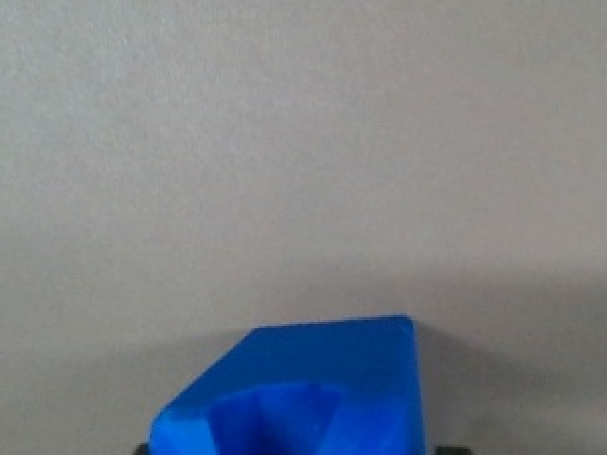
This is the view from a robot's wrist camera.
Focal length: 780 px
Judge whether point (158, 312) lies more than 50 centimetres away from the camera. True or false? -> False
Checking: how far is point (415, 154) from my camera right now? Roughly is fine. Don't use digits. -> Twenty-one centimetres
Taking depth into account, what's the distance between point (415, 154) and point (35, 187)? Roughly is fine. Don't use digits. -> Eleven centimetres
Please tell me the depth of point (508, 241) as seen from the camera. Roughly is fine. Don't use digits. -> Twenty centimetres
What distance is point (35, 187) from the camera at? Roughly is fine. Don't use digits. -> Twenty-two centimetres
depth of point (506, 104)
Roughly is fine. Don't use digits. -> Twenty centimetres
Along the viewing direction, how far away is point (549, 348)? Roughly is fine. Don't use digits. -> Twenty centimetres
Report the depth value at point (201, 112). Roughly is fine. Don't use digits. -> Twenty-one centimetres
